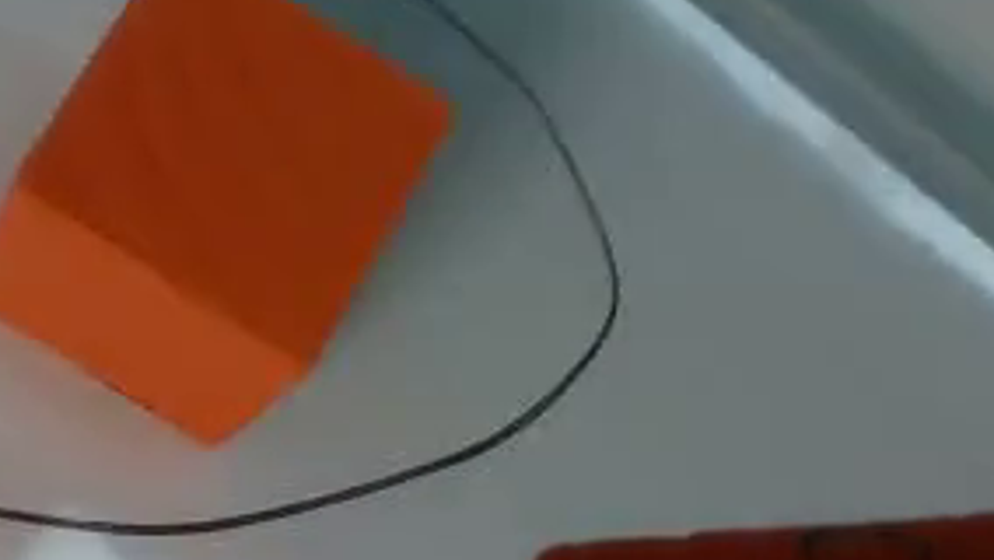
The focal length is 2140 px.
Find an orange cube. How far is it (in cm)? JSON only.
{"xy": [232, 155], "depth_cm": 30.3}
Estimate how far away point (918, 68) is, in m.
0.418
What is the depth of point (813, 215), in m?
0.397
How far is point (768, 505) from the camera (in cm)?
37.5
